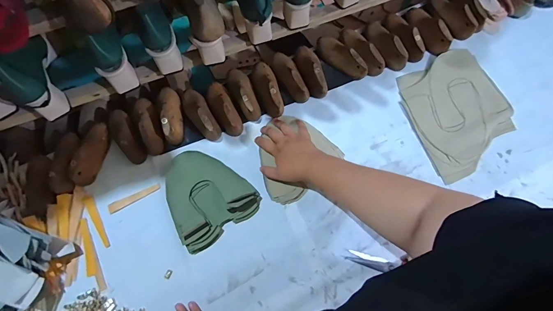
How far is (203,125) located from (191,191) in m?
0.141

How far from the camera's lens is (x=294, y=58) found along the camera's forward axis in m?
0.728

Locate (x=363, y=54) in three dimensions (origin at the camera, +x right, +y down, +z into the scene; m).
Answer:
(0.197, -0.230, 0.698)

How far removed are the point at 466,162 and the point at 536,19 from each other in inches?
16.88

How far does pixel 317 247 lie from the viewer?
0.621 meters

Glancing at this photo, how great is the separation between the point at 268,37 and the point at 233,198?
0.334 meters

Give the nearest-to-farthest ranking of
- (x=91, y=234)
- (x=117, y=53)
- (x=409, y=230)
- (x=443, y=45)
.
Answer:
(x=409, y=230)
(x=117, y=53)
(x=91, y=234)
(x=443, y=45)

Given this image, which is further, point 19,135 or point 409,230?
point 19,135

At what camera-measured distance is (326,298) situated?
59.0 cm

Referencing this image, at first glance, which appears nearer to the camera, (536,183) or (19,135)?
(536,183)

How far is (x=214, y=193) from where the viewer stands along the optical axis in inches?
24.63

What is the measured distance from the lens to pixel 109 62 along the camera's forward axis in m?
0.534

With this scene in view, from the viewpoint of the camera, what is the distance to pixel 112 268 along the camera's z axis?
0.616 m

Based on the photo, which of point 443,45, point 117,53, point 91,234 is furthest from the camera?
point 443,45

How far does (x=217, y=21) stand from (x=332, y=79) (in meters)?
0.298

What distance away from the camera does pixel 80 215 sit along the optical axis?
64.3cm

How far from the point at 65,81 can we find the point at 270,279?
0.795 m

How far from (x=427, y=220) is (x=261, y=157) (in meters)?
0.351

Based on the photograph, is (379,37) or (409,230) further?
(379,37)

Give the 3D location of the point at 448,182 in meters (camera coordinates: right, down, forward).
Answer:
(0.362, 0.058, 0.647)

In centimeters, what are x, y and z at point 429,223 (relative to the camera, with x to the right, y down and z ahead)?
(20.8, 9.2, 41.7)

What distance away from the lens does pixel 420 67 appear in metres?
0.726

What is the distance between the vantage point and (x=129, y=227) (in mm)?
631
